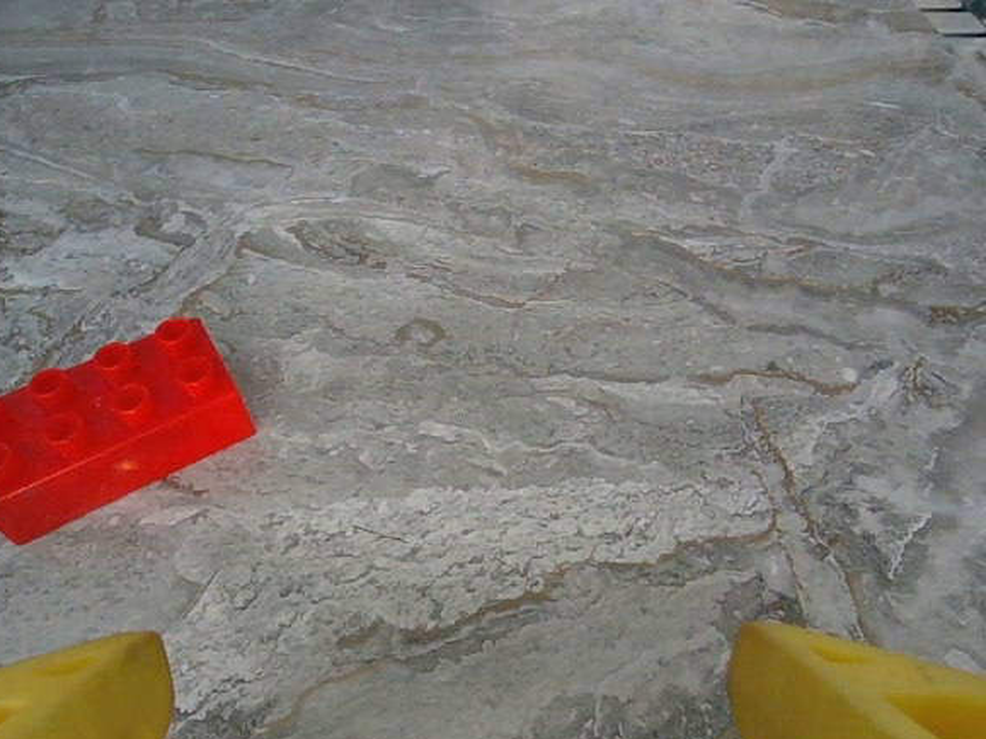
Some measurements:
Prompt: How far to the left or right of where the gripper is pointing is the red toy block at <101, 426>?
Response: 0.083 meters left

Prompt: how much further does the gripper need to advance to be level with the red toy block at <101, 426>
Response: 0.073 meters

